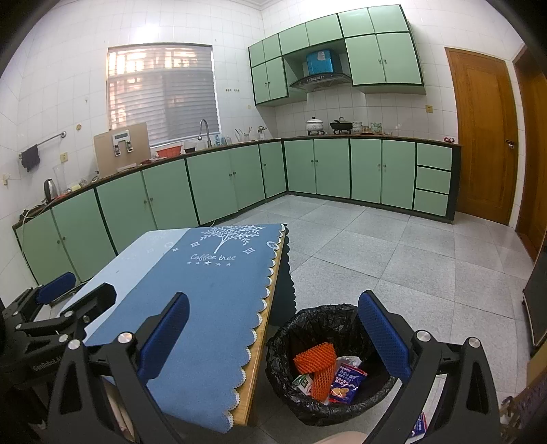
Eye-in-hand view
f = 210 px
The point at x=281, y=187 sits 279 centimeters from the camera.
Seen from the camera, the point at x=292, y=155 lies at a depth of 261 centimeters.
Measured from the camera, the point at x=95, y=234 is 126 centimeters away.
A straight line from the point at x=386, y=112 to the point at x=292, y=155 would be 138 centimeters long.
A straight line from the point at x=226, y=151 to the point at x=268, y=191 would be 80 centimeters long.
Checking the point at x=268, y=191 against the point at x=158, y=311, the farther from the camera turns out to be the point at x=268, y=191.
